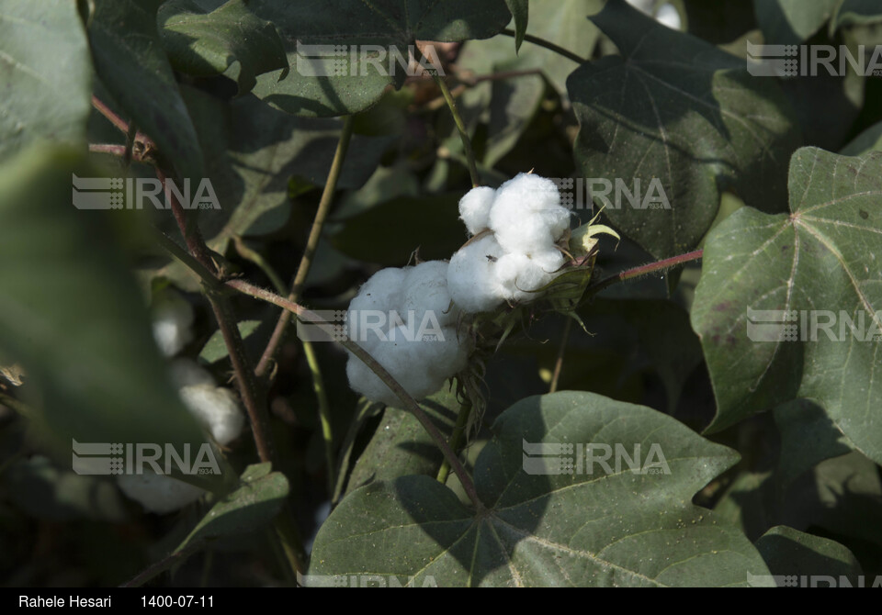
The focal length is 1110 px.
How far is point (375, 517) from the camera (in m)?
0.362
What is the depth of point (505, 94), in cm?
59.2
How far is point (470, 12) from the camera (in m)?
0.413
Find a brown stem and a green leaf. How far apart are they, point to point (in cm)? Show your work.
Brown stem: at (310, 248), depth: about 43.6 cm
Green leaf: at (548, 510), depth: about 36.2 cm
Difference across the image: about 12.4 cm
Depth difference = 43.6 - 36.2 = 7.4 cm
Straight-line distance = sqrt(difference across the image^2 + depth difference^2) = sqrt(12.4^2 + 7.4^2) = 14.4 cm
